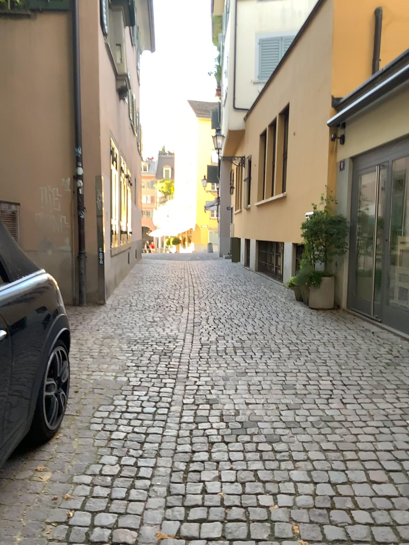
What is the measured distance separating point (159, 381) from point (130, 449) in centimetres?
121

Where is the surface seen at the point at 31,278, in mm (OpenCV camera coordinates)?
(-890, 64, 2348)

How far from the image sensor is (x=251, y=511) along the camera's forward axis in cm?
210

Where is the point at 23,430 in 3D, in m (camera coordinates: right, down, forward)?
(-0.84, 0.77, 2.12)

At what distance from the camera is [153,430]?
2922mm

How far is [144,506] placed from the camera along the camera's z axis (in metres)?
2.13

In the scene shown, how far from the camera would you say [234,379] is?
3.92 meters

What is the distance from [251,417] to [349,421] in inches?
25.3

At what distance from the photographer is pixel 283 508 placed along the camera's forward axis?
2105 mm

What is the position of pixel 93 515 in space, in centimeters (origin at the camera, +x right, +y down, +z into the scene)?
(-50, 113, 206)

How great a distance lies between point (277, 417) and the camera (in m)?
3.08

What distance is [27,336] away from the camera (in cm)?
222

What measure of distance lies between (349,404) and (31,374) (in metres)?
2.21

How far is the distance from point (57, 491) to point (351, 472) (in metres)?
1.50

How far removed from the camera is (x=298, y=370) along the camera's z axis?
4.09m

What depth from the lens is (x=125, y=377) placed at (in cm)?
394
